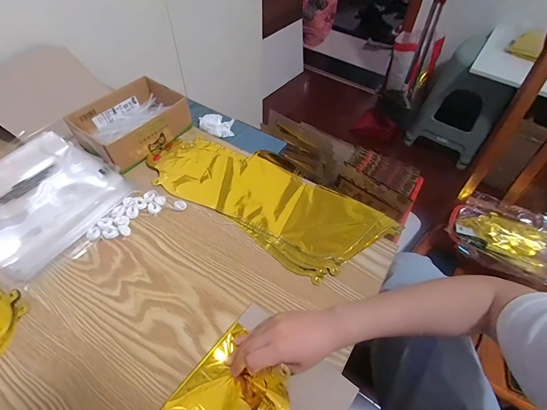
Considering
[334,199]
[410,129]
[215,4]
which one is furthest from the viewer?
[410,129]

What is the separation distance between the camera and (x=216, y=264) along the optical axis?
1.512 feet

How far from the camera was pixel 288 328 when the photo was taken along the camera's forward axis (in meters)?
0.353

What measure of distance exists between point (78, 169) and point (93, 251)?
0.561 ft

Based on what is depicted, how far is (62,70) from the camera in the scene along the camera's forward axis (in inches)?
27.17

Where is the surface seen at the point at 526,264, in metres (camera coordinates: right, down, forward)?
(0.634, 0.150, 0.774)

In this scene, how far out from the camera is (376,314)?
0.374m

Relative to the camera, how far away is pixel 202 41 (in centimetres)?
145.7

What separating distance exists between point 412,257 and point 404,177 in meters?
0.500

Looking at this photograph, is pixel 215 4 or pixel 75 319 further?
pixel 215 4

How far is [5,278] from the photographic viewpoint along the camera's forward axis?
0.432 m

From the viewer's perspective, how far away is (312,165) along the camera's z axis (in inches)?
30.21

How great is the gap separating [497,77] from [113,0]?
5.195 feet

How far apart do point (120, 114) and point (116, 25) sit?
0.452 meters

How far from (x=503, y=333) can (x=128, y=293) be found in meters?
0.455

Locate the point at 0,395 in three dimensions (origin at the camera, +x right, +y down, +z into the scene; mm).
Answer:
(-310, 217, 350)

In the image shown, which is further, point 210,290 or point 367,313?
point 210,290

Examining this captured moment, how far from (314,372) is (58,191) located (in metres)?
0.487

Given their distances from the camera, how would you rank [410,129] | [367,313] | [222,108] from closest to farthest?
1. [367,313]
2. [222,108]
3. [410,129]

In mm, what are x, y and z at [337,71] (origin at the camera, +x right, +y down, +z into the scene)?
(475, -986, 2272)

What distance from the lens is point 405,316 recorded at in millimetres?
368

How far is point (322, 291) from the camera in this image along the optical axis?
43.9cm

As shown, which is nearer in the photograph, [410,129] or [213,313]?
[213,313]
